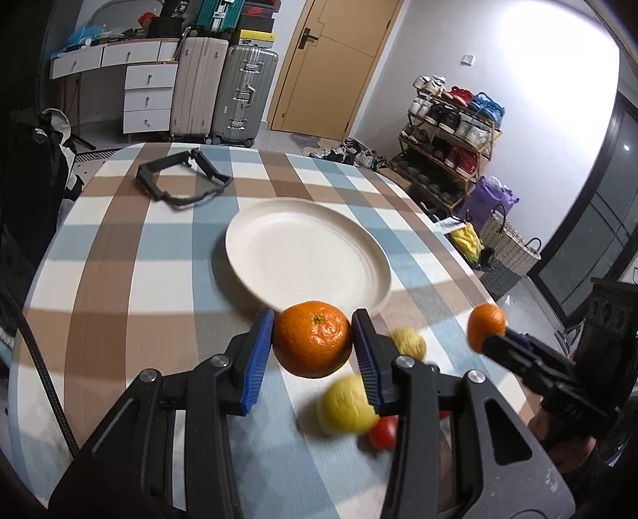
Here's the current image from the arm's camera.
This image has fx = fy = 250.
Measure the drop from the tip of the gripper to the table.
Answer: approx. 9.0 cm
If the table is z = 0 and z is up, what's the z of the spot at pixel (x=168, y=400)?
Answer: approx. 10.6 cm
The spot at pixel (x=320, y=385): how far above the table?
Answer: approx. 0.0 cm
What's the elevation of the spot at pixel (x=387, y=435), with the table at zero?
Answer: approx. 2.4 cm
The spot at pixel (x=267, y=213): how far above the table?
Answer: approx. 1.7 cm
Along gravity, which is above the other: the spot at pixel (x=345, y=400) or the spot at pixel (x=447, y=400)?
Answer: the spot at pixel (x=447, y=400)
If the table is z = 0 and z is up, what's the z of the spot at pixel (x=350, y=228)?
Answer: approx. 1.9 cm
